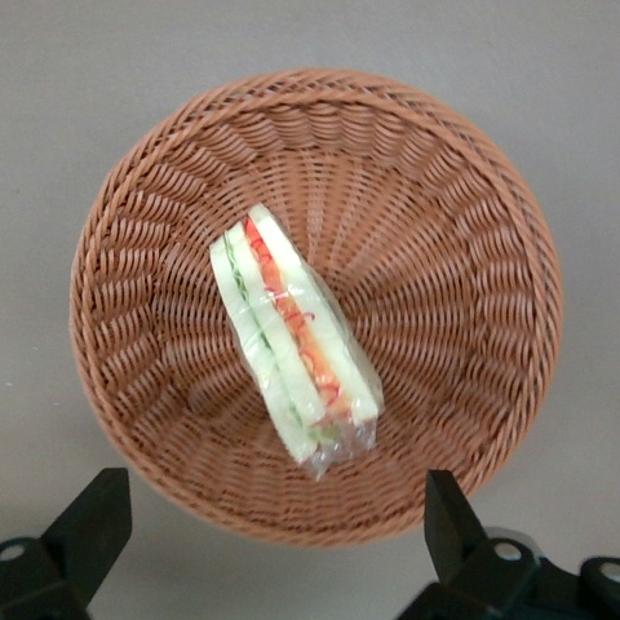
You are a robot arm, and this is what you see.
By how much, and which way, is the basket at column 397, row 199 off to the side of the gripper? Roughly 0.064 m right for the basket at column 397, row 199.
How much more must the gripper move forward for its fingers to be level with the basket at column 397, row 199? 0.178 m from the fingertips.
